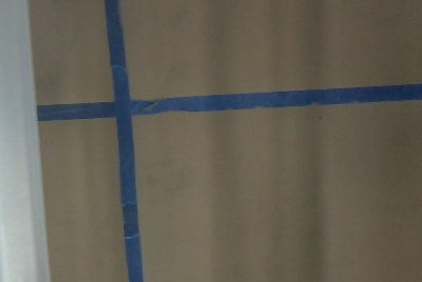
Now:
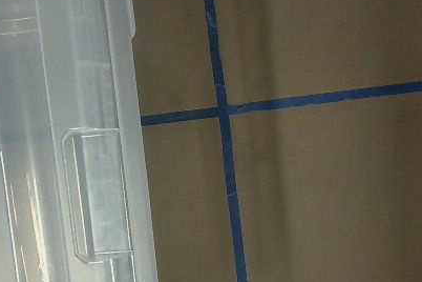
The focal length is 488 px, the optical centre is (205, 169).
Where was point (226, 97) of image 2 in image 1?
[128, 87]
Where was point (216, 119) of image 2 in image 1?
[111, 120]
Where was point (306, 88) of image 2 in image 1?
[253, 82]
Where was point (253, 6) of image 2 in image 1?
out of view
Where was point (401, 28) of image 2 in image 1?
out of view
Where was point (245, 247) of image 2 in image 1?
out of view
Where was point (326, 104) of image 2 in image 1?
[284, 109]
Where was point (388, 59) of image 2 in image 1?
[385, 44]
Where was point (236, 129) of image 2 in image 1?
[142, 139]
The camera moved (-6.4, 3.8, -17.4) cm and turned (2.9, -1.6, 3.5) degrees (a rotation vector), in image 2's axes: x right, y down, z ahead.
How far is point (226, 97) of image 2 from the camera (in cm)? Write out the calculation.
In image 1: (128, 87)
Lens distortion: small
Corrected for the turn = (128, 87) rotated by (-2.9, 1.6, -3.5) degrees = (138, 117)
Disparity in x = 138 − 226 = -88 px
Pixels from centre = 138 − 205 = -67 px
Depth = (focal length × move right − pixels from centre × move ahead) ÷ disparity = (488 × (-6.4) − (-67) × (-17.4)) ÷ (-88) = (-3123.2 − 1165.8) ÷ (-88) = -4289 ÷ (-88) = 48.7 cm
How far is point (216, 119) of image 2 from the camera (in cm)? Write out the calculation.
In image 1: (111, 120)
Lens distortion: small
Corrected for the turn = (111, 120) rotated by (-2.9, 1.6, -3.5) degrees = (123, 150)
Disparity in x = 123 − 216 = -93 px
Pixels from centre = 123 − 205 = -82 px
Depth = (focal length × move right − pixels from centre × move ahead) ÷ disparity = (488 × (-6.4) − (-82) × (-17.4)) ÷ (-93) = (-3123.2 − 1426.8) ÷ (-93) = -4550 ÷ (-93) = 48.9 cm
